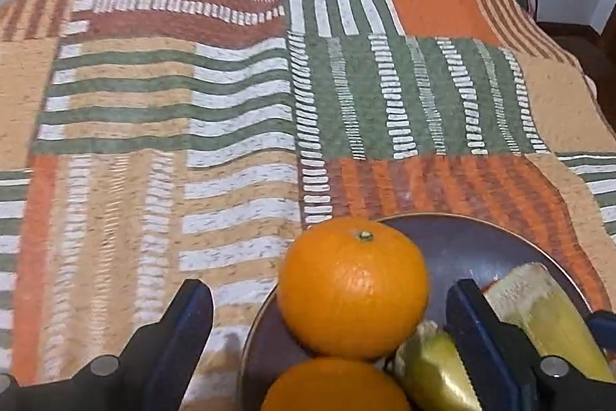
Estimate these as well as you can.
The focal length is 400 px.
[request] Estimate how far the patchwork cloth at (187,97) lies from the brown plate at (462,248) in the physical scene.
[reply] 205 millimetres
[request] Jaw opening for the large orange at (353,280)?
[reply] 61 millimetres
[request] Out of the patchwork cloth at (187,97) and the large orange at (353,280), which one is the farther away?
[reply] The patchwork cloth
